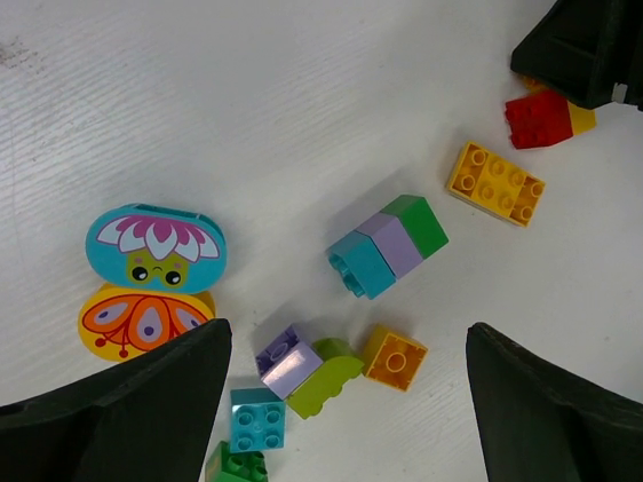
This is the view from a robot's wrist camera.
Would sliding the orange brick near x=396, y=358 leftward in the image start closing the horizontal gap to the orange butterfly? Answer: yes
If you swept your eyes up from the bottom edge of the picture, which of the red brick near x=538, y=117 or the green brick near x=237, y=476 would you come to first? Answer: the green brick
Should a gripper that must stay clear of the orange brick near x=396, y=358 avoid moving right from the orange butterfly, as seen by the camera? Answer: yes
